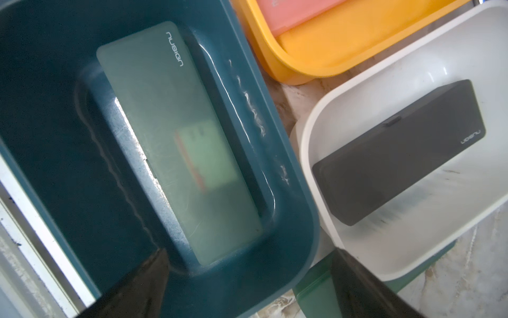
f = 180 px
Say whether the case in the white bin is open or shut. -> Shut
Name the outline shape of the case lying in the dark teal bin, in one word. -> Rectangular
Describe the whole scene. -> Several plastic bins sit close together, seen from above. A dark teal bin holds a long green case, a white bin holds a black case, and part of a yellow-orange bin with something pink in it shows at the top. Two dark, blurry gripper fingers are visible at the bottom edge.
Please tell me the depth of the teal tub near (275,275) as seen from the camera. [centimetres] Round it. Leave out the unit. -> 15
